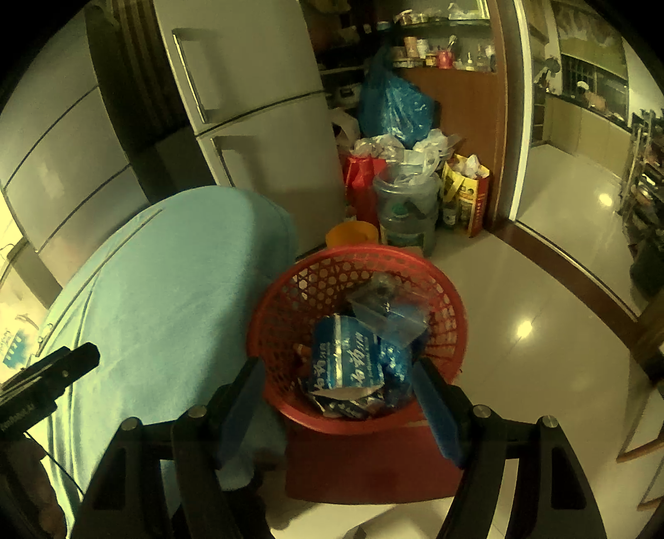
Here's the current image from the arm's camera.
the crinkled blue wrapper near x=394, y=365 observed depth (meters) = 0.256
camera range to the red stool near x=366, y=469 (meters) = 0.267
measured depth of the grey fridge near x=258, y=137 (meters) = 0.754
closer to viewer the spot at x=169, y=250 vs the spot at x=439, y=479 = spot at x=439, y=479
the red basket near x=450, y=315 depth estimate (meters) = 0.263
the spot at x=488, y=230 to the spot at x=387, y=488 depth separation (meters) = 0.859
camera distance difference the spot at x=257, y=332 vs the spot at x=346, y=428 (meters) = 0.079
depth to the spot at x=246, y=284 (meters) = 0.269
